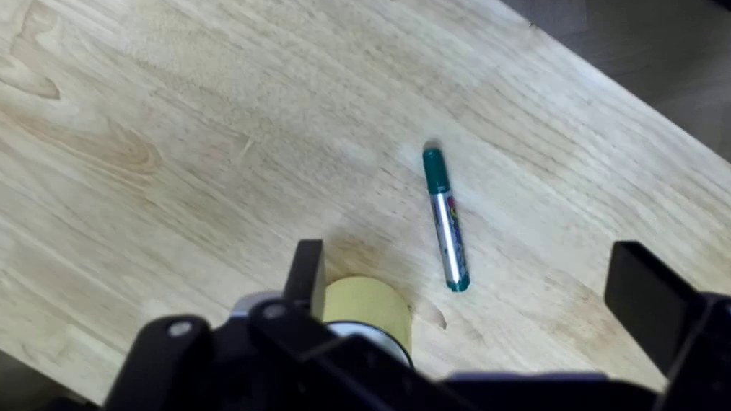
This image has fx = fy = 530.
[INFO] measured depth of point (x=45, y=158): 44.7 centimeters
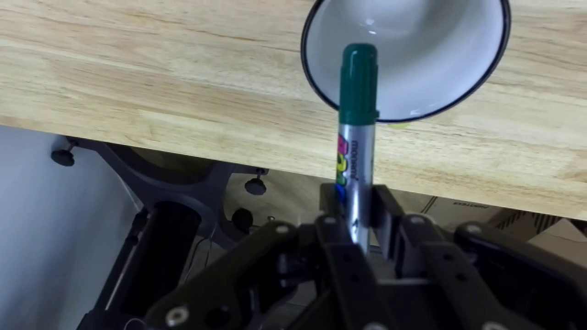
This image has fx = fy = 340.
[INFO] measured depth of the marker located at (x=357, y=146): 15.5 centimeters
